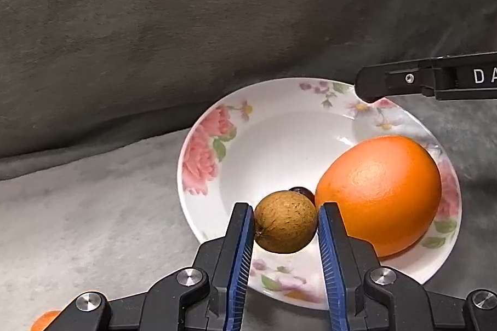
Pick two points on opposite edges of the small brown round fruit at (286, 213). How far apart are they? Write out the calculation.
Real size: about 2.4 cm
Edge pixels: (286, 190), (286, 254)
Size in pixels = 254 - 190 = 64 px
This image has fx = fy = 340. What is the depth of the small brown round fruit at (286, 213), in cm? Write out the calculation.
Distance from the camera = focal length * real size / size in pixels = 340 * 2.4 / 64 = 12.8 cm
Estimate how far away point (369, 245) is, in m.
0.10
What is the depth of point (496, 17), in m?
0.36
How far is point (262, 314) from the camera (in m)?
0.16
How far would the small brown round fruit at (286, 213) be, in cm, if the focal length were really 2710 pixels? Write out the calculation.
Distance from the camera = focal length * real size / size in pixels = 2710 * 2.4 / 64 = 101.6 cm
